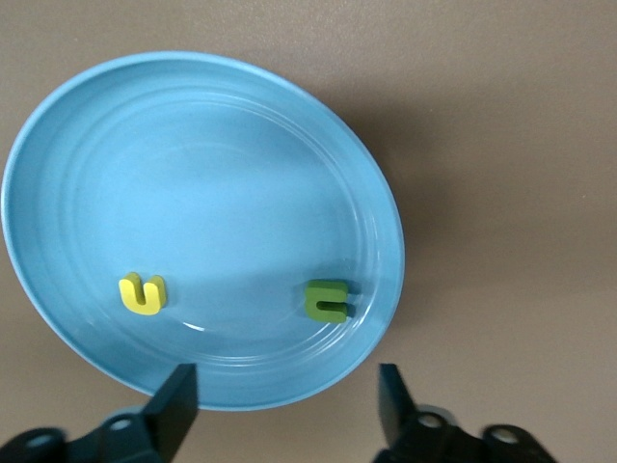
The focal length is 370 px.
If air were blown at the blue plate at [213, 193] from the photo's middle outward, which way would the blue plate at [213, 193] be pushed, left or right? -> left
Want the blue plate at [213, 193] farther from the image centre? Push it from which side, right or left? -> right
